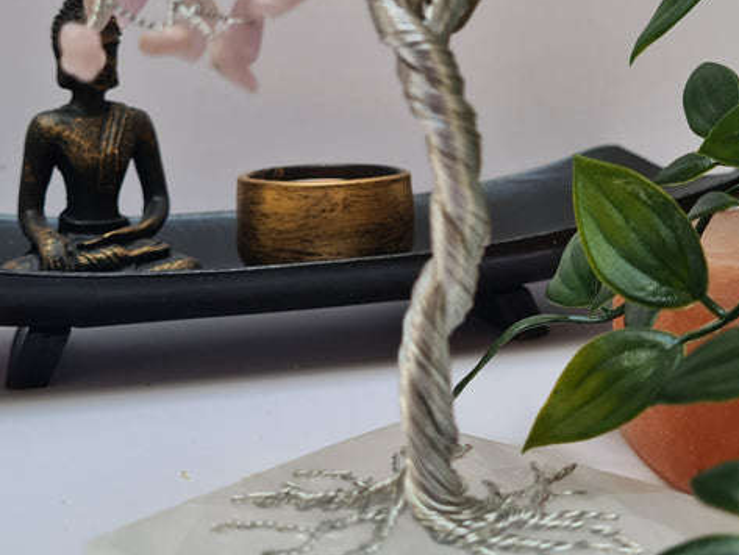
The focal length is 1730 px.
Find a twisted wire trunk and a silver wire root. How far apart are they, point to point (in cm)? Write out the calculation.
Twisted wire trunk: at (447, 216), depth ≈ 36.0 cm
Silver wire root: at (453, 527), depth ≈ 37.6 cm
Gap in the image plane ≈ 6.8 cm
Depth gap = 37.6 - 36.0 = 1.6 cm
Total distance = √(gap in the image plane² + depth gap²) = √(6.8² + 1.6²) = 7.0 cm
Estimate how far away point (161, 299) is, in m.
0.555
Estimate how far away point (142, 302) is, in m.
0.553
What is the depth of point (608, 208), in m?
0.379
